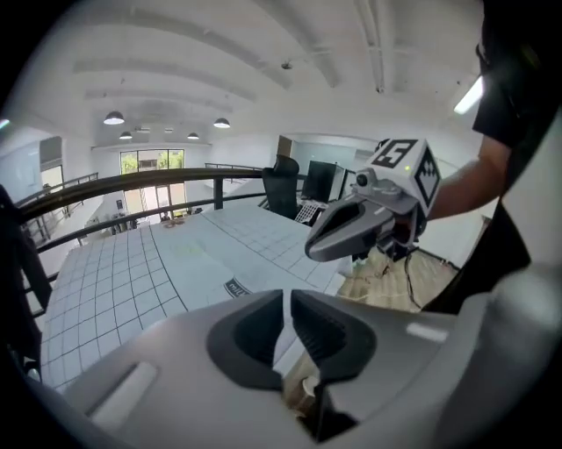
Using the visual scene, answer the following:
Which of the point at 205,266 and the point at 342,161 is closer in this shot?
the point at 205,266

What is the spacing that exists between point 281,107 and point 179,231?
4251 mm

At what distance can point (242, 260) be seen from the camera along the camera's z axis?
436mm

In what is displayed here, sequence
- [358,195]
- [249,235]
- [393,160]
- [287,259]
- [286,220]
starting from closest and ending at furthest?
[393,160] < [358,195] < [287,259] < [249,235] < [286,220]

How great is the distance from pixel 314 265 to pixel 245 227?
1.266ft

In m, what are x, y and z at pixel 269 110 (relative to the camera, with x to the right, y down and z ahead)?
(-0.457, -3.427, 3.244)

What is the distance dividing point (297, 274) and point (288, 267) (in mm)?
38

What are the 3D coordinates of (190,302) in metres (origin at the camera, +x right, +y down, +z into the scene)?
(-0.228, 0.191, 0.255)

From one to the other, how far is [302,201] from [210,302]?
133.1 centimetres

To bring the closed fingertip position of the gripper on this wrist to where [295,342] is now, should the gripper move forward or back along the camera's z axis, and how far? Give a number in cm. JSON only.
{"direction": "forward", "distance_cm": 11.0}

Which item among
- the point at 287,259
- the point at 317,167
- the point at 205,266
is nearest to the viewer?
the point at 205,266

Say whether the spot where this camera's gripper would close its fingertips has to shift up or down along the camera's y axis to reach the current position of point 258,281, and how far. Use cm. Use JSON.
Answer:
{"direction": "down", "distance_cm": 11.3}

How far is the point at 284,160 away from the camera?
3.507 feet

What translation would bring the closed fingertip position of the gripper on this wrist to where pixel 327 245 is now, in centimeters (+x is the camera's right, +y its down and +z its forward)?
(3.9, -3.0, 2.7)

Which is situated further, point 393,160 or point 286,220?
point 286,220

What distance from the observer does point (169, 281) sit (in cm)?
28.5

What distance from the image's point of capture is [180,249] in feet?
1.359

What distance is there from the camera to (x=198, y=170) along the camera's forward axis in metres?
0.691

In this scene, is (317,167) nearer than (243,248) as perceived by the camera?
No

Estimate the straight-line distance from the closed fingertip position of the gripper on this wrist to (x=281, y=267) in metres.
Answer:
0.335

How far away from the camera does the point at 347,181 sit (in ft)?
5.496

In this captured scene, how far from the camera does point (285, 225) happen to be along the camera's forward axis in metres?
0.746

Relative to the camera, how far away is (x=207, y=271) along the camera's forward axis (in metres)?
0.358

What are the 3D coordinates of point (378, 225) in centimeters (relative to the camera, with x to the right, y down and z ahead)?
(9.5, 0.2, 11.7)

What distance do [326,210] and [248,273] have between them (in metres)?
0.310

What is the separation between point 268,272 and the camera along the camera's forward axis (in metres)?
0.402

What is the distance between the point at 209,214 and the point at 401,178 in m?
0.855
